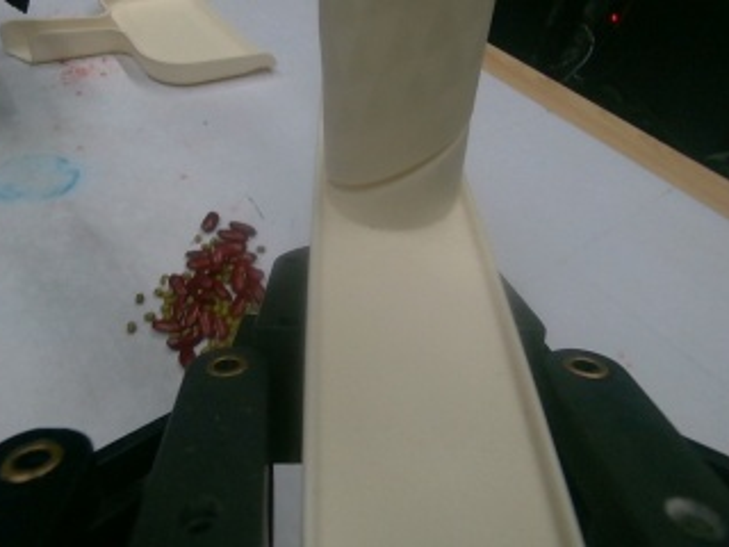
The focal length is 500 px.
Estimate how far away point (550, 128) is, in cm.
41.2
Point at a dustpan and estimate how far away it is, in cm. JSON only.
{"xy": [160, 39], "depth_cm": 42.9}
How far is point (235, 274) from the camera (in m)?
0.260
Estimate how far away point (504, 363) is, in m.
0.074
